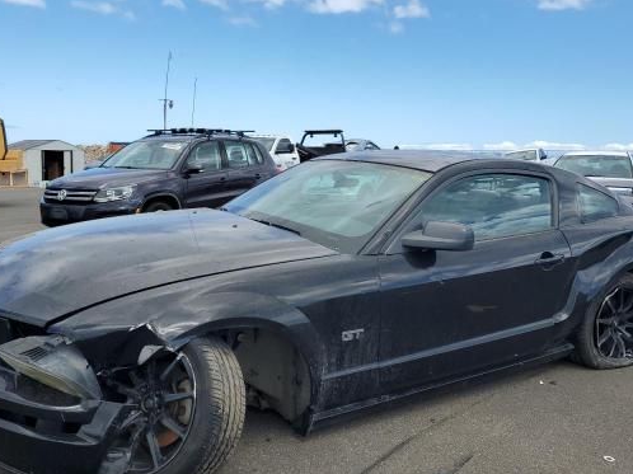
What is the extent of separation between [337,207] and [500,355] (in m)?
1.23

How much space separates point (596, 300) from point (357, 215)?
1.74 metres

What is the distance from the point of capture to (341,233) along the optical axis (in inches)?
133

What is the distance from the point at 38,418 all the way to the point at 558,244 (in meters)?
2.99

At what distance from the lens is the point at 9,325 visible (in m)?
2.69

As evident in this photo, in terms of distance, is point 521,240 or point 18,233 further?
point 18,233

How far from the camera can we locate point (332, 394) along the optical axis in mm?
3078

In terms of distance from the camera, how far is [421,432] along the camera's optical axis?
3.38m

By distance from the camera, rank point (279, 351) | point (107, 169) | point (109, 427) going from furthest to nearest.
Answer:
point (107, 169) > point (279, 351) > point (109, 427)

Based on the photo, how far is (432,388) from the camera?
3.48 m

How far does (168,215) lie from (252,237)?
2.67ft

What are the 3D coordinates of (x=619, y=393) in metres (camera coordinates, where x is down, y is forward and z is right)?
(0.95, 4.03, 1.83)

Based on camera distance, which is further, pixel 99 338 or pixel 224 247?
pixel 224 247

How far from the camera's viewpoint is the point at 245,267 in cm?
292

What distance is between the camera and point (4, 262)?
10.0ft

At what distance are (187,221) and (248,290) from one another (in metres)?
1.00

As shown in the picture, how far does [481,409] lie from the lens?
370cm

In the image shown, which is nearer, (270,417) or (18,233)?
(270,417)

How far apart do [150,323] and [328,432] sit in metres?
1.23

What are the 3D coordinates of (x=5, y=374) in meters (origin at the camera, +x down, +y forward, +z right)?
(0.54, 2.58, -1.21)

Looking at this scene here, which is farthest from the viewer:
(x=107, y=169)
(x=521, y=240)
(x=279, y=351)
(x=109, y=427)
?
(x=107, y=169)

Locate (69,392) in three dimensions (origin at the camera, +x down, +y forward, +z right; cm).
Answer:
(57, 243, -91)

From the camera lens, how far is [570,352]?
4.26 m
